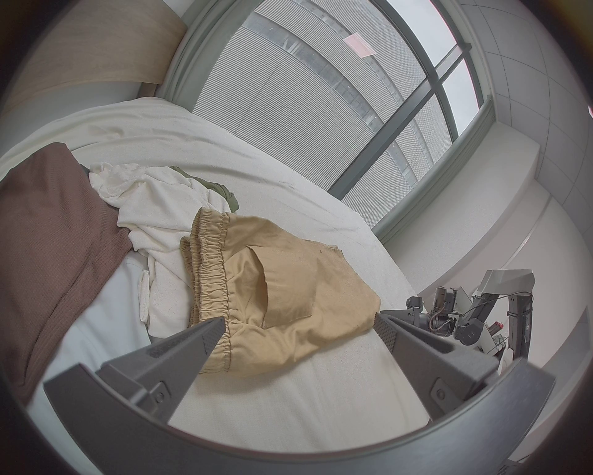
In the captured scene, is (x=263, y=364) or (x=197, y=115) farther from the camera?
(x=197, y=115)

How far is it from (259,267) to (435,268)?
6.813 ft

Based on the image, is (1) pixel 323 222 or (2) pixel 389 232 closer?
(1) pixel 323 222

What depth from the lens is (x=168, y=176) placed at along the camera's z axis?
0.770ft

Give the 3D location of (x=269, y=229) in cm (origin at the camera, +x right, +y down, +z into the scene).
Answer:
(-4.5, -1.4, 26.7)

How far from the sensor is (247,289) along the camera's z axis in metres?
0.17

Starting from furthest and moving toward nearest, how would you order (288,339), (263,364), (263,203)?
(263,203) > (288,339) > (263,364)

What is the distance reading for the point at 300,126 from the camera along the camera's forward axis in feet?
3.41

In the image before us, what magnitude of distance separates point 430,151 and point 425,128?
0.28m

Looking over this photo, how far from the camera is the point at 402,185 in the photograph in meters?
1.50

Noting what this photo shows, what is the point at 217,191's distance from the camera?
287mm

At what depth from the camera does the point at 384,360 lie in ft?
0.95

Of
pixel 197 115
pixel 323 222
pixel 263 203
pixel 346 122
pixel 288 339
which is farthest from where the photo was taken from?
pixel 346 122

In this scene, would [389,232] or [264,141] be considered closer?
[264,141]

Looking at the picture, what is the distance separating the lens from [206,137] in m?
0.54

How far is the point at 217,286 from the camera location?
5.35 inches

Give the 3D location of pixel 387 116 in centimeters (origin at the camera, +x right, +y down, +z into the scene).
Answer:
(82.4, -109.4, 110.5)

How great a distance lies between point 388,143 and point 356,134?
0.29m

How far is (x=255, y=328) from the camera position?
0.15 metres

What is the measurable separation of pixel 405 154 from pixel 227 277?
1.81m

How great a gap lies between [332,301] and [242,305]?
200 millimetres

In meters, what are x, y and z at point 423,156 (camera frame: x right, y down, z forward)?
(1.351, -0.869, 1.305)

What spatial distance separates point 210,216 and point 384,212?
6.384 feet
